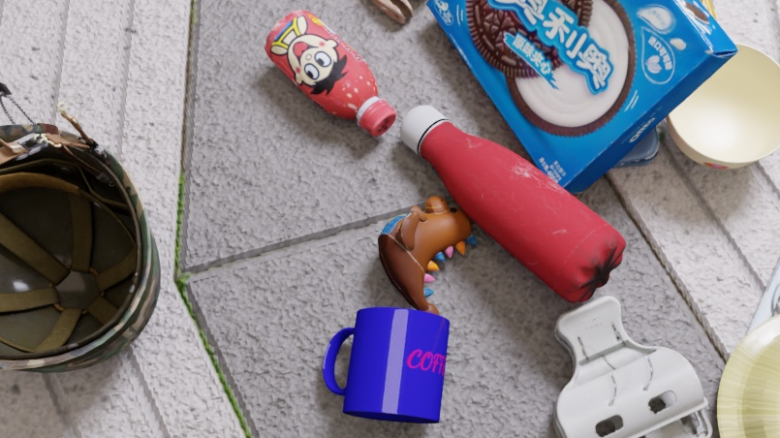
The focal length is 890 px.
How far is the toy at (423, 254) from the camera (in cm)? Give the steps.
Edges: (443, 199), (400, 294)
True size across the line of sight ≈ 9.3 cm
Size in the image = √((443 - 400)² + (294 - 199)²) = 104 px
Depth = focal length × true size / size in the image = 890 × 9.3 / 104 = 79.6 cm
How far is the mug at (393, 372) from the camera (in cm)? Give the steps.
Edges: (323, 364), (446, 364)
True size across the line of sight ≈ 10.3 cm
Size in the image = 446 - 323 = 123 px
Depth = focal length × true size / size in the image = 890 × 10.3 / 123 = 74.5 cm
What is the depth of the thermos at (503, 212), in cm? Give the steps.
Edges: (407, 113), (608, 279)
True size across the line of sight ≈ 23.1 cm
Size in the image = √((608 - 407)² + (279 - 113)²) = 261 px
Depth = focal length × true size / size in the image = 890 × 23.1 / 261 = 78.8 cm
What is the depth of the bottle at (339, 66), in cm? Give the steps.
Edges: (276, 23), (389, 129)
True size across the line of sight ≈ 14.5 cm
Size in the image = √((389 - 276)² + (129 - 23)²) = 155 px
Depth = focal length × true size / size in the image = 890 × 14.5 / 155 = 83.3 cm
